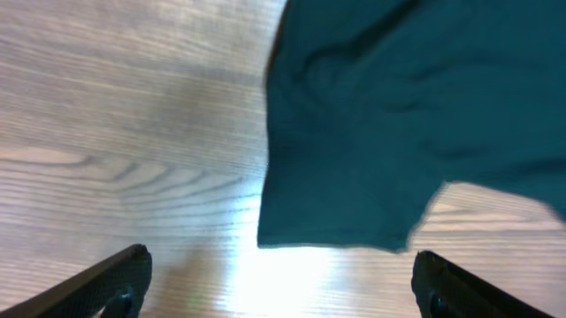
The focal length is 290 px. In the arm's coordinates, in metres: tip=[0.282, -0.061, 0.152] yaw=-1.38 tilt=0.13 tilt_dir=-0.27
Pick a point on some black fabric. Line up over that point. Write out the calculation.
Black fabric: pixel (417, 92)
Going straight down, the gripper lands at: (272, 135)
Gap right in the image ≈ 0.122 m
Gap up in the image ≈ 0.037 m
Image right, in the arm's axes = (cos(yaw), sin(yaw)) = (cos(-1.38), sin(-1.38)) = (0.190, -0.982)
Image up, in the arm's axes = (-sin(yaw), cos(yaw)) = (0.982, 0.190)
Move = gap right × image right + gap up × image up = 0.122 × (0.190, -0.982) + 0.037 × (0.982, 0.190) = (0.060, -0.113) m
Goal = tip + move = (0.282, -0.061) + (0.060, -0.113) = (0.342, -0.174) m
Length of the move = √(0.060² + (-0.113)²) = 0.128 m
Lined up before the move (within 0.02 m)? 0.128 ≥ 0.02, so no
